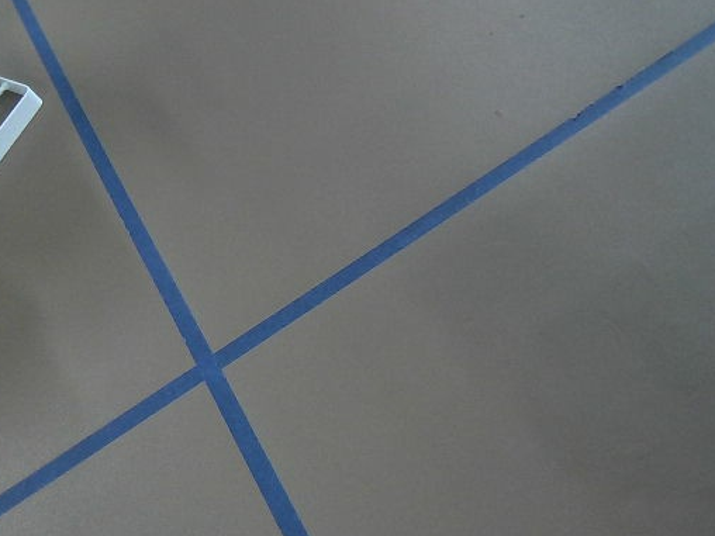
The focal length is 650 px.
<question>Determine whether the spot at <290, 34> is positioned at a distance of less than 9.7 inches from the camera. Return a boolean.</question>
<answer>False</answer>
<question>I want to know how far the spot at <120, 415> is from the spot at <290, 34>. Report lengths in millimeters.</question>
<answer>255</answer>
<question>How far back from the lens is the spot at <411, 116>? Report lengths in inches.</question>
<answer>14.9</answer>
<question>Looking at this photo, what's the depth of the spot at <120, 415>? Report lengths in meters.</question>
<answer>0.338</answer>
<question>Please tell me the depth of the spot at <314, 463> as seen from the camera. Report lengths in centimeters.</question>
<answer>30.5</answer>
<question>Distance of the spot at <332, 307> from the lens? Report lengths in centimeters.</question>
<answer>33.7</answer>
